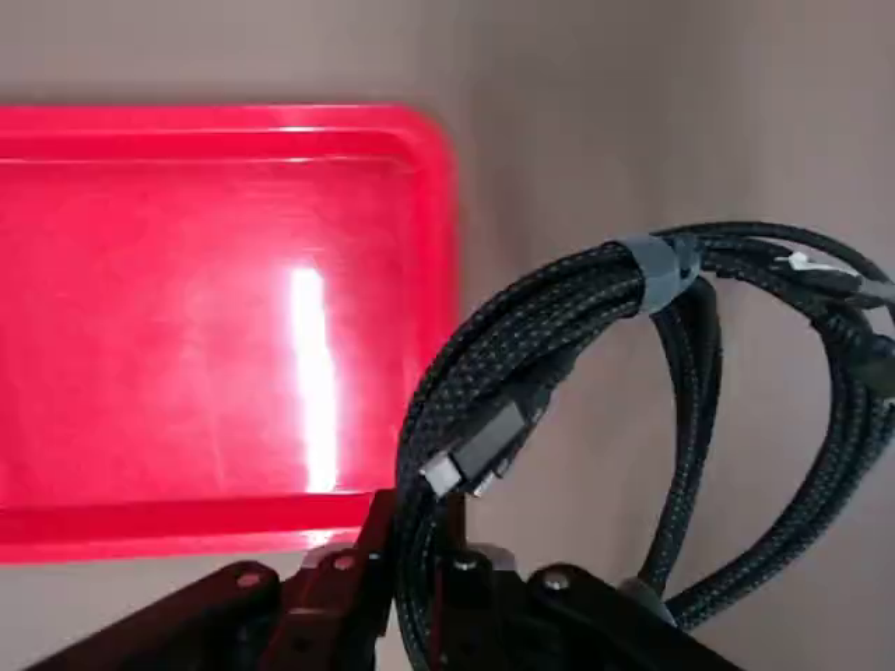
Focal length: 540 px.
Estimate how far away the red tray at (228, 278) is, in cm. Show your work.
Actual size ~ 26.5 cm
Edges: (227, 106), (227, 550)
Size in the image = 550 - 106 = 444 px
Distance = focal length * actual size / size in the image = 540 * 26.5 / 444 = 32.2 cm
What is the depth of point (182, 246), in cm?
32.3
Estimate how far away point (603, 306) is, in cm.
12.9
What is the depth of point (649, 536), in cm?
38.5
